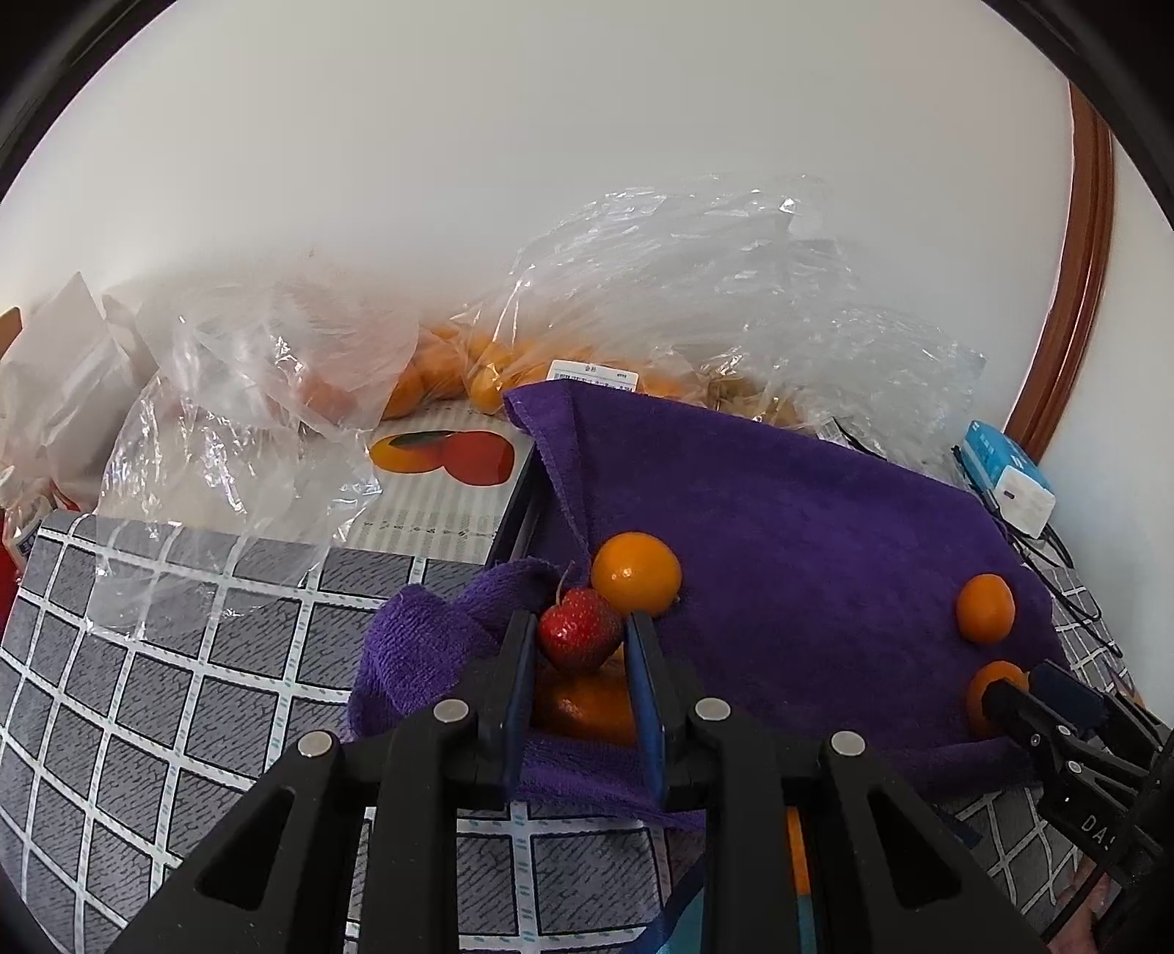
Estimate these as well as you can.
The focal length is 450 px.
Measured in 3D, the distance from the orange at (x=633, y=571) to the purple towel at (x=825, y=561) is 13 centimetres.
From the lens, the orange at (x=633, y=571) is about 16 centimetres away.
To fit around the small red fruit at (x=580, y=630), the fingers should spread 2 centimetres.
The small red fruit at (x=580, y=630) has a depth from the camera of 11 centimetres.
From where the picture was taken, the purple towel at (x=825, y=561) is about 22 centimetres away.
